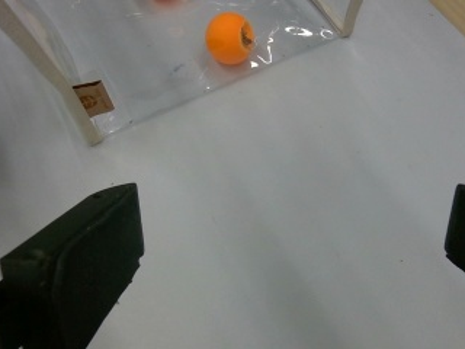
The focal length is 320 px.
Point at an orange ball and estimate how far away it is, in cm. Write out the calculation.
Location: (230, 35)
Opposite edges: (205, 38), (253, 38)
Size in the image = 253 − 205 = 48 px
True size ≈ 4.0 cm
Distance from the camera = focal length × true size ÷ size in the image = 320 × 4.0 ÷ 48 = 26.7 cm
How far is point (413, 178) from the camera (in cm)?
24.9
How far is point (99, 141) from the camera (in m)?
0.24
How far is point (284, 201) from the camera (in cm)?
23.5
